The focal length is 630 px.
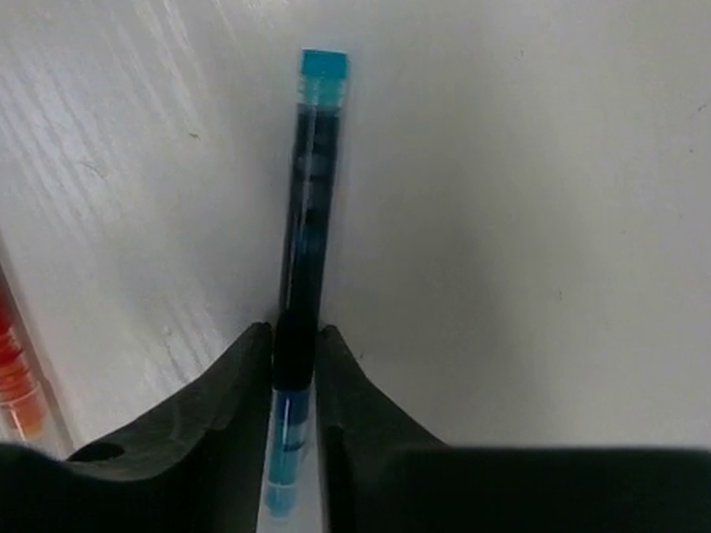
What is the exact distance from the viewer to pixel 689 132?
5.29 inches

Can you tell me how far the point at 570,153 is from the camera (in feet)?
0.443

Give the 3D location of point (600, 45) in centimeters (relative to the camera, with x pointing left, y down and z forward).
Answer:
(-4.9, -4.5, 12.8)

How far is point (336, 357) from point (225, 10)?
0.237 feet

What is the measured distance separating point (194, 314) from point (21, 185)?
0.048 metres

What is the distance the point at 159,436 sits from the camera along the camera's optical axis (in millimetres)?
81

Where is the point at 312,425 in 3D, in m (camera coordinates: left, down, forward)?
(0.011, 0.039, 0.155)

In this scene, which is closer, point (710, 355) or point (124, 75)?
point (124, 75)

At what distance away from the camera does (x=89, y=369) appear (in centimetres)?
15.0

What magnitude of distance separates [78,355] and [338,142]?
0.081 meters

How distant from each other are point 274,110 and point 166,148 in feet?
0.082

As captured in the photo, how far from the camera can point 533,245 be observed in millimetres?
142

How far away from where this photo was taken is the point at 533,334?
0.491ft

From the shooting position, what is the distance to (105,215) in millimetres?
136

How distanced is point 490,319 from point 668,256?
1.64 inches

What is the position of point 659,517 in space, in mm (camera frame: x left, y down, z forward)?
(-16, 13, 33)

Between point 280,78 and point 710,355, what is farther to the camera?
point 710,355

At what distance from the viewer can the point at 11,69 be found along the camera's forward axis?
12.5cm

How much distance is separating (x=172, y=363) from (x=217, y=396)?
0.187ft

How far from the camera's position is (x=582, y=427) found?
0.159 m
